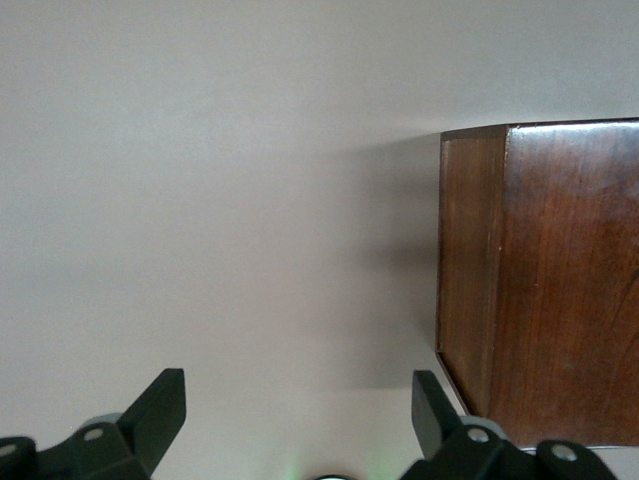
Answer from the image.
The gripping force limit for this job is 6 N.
### How far is the spot at (38, 109) from me, looking through this camera, in cm?
That's 54.7 cm.

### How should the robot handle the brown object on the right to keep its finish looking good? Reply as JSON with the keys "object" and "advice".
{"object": "brown object on the right", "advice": "Approach slowly and avoid scraping the glossy surface with the hard fingers."}

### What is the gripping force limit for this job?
6 N

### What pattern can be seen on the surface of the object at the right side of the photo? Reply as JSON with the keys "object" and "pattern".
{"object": "brown object on the right", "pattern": "wood grain with darker streaks"}

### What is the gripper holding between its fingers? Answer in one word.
Nothing

### Which of these is closer to the viewer: the spot at (410, 138) or the box at (550, 290)?
The box at (550, 290) is closer to the camera.

